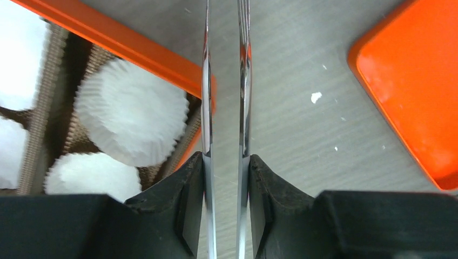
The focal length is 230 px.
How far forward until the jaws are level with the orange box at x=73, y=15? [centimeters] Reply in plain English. Estimated 6.1 cm.
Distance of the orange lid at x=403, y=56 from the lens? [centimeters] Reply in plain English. 19.6 cm.
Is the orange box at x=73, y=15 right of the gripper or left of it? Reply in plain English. From what I can see, left.
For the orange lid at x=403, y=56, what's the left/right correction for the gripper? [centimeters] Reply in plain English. From here, 15.0 cm right.
